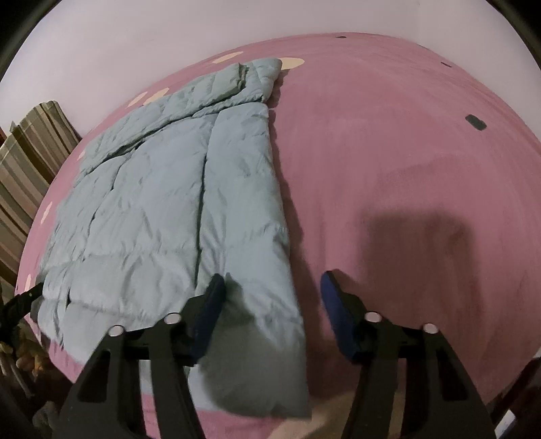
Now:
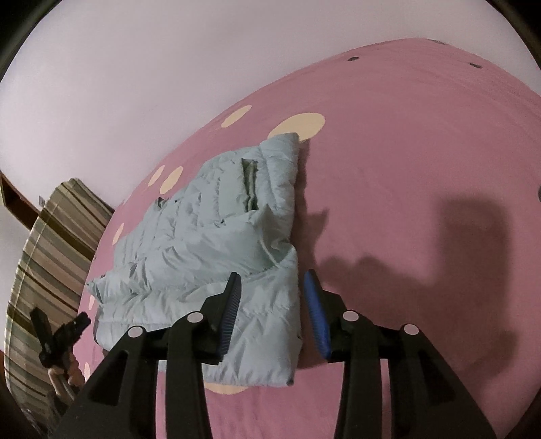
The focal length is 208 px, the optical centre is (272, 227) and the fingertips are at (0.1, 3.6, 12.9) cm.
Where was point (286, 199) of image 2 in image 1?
[268, 82]
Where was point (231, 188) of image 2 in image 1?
[226, 75]
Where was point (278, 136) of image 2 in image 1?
[267, 58]
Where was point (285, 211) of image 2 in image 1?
[266, 86]
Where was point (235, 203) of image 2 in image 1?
[228, 83]
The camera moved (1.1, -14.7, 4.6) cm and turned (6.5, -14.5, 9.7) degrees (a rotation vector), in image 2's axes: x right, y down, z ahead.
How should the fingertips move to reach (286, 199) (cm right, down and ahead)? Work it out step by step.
Match in image 1: (268, 82)
Lens distortion: too large to triangulate
Estimated depth ≈ 21.0 cm
Right of the camera = (x - centre x) · depth / focal length = (286 - 272) · 21.0 / 208 = 1.4 cm
Down from the camera = (y - centre y) · depth / focal length = (199 - 227) · 21.0 / 208 = -2.8 cm
From the fingertips = (right, down, depth) - fingertips = (1.4, -2.8, 21.0) - (0.1, 3.6, 12.9) = (1.3, -6.4, 8.1) cm
If I closed now, would that point be between the fingertips? no
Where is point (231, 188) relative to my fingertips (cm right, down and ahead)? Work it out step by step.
Match in image 1: (226, 75)
Lens distortion: too large to triangulate
Estimated depth ≈ 27.0 cm
Right of the camera = (x - centre x) · depth / focal length = (231 - 272) · 27.0 / 208 = -5.3 cm
Down from the camera = (y - centre y) · depth / focal length = (188 - 227) · 27.0 / 208 = -5.1 cm
From the fingertips = (right, down, depth) - fingertips = (-5.3, -5.1, 27.0) - (0.1, 3.6, 12.9) = (-5.4, -8.7, 14.1) cm
If I closed now, would that point be between the fingertips? no
